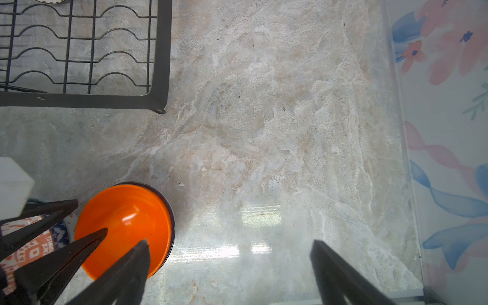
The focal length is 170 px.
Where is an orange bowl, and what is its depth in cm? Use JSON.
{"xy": [129, 209], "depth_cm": 23.3}
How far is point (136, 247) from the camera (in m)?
0.09
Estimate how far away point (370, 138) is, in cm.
28.4
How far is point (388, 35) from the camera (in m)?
0.30
